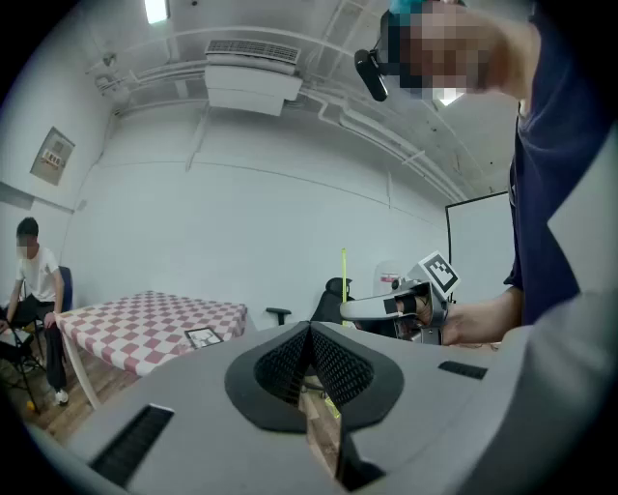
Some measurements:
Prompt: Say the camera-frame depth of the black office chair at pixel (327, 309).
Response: 132.8 centimeters

